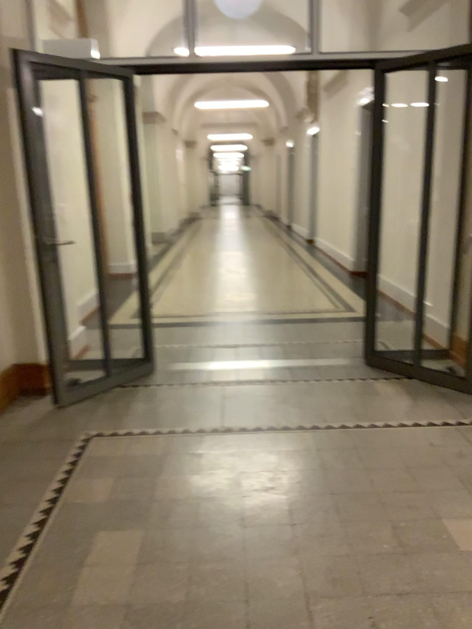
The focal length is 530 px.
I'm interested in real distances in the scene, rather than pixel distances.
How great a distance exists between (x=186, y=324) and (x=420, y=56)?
2.90 metres

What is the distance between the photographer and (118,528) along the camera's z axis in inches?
84.6

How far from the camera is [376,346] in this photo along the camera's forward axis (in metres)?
4.20

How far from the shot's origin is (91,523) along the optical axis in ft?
7.16

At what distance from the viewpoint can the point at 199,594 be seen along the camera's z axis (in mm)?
1791

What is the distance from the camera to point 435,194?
4180 mm

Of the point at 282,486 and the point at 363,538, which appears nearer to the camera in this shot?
the point at 363,538

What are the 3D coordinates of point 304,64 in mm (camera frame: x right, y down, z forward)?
(480, -1674, 3617)

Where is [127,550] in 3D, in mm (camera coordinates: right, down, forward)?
(-411, 931, 2020)

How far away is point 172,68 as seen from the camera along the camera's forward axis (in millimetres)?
3551

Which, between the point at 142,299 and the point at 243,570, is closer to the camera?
the point at 243,570

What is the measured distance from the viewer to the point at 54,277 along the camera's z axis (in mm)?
3168

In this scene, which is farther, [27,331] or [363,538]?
[27,331]

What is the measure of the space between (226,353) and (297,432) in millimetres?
1383

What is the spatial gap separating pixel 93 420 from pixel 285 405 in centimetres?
116

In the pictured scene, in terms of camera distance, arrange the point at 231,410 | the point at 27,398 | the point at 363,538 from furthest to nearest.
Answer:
1. the point at 27,398
2. the point at 231,410
3. the point at 363,538

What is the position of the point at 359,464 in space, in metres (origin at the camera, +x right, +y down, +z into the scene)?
(0.60, 0.76, 2.57)

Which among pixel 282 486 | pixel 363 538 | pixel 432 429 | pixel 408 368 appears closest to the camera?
pixel 363 538

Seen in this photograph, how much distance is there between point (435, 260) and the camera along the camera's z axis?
14.0ft

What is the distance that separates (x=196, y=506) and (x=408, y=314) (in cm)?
333

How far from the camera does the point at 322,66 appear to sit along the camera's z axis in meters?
3.62

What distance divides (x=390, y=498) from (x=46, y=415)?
80.6 inches

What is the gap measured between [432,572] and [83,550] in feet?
4.23
